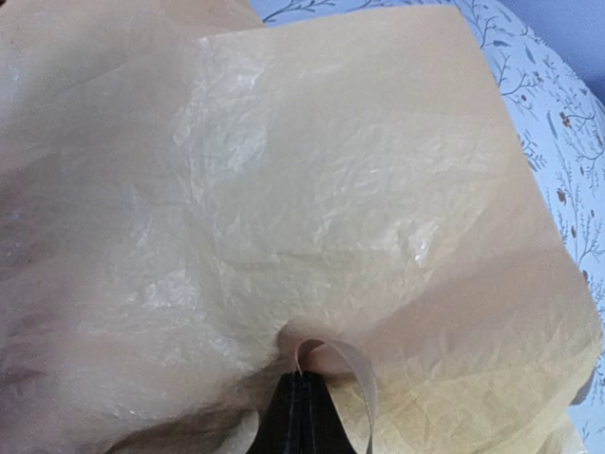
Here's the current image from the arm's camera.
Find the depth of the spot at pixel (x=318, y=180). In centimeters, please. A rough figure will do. 11cm
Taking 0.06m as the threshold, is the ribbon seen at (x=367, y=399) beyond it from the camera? yes
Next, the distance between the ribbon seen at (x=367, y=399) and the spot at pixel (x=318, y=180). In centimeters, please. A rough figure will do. 7cm
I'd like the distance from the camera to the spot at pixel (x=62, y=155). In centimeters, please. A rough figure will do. 8cm
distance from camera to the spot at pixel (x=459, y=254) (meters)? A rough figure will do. 0.11m
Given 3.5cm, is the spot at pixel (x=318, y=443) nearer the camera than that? no
